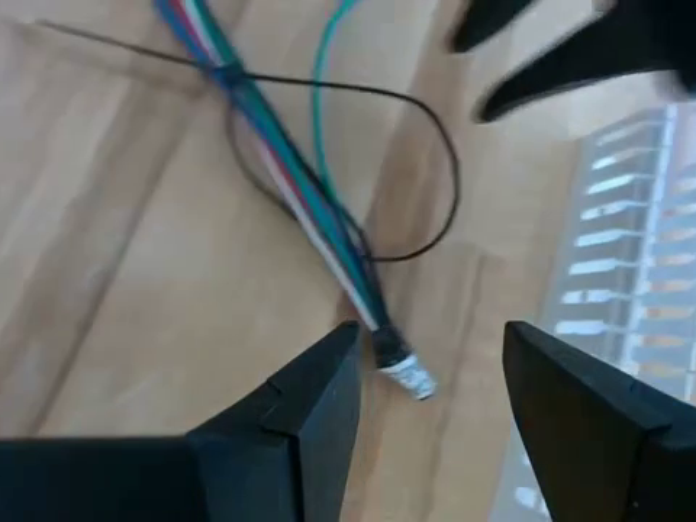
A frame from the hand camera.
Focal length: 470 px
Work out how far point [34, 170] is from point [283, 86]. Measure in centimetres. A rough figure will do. 8 centimeters.
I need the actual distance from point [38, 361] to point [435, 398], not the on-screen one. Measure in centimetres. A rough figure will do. 13 centimeters.
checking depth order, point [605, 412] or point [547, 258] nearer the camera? Point [605, 412].
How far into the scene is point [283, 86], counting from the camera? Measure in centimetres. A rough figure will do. 17 centimeters.
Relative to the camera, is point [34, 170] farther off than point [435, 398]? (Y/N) N.
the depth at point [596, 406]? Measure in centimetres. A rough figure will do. 6 centimeters.
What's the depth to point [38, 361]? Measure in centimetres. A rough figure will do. 14 centimeters.
